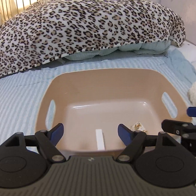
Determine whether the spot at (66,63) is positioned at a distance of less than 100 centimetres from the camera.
yes

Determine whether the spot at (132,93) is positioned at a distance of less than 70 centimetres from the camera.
yes

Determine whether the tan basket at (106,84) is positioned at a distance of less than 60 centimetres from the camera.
yes

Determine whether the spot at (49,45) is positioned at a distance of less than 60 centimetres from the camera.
yes

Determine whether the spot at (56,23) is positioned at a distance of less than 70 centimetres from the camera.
yes

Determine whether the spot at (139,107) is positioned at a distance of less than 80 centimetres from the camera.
yes

